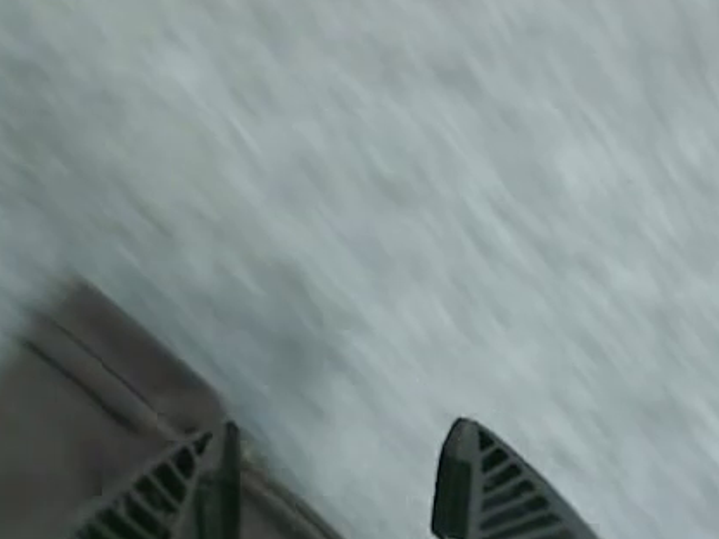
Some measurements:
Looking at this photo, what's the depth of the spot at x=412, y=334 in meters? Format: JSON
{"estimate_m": 0.188}

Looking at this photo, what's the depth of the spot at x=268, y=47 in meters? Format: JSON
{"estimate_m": 0.210}

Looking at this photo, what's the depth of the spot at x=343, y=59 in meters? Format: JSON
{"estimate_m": 0.210}

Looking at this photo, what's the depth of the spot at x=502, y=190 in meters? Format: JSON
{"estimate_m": 0.200}

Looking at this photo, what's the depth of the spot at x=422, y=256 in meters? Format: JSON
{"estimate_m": 0.194}

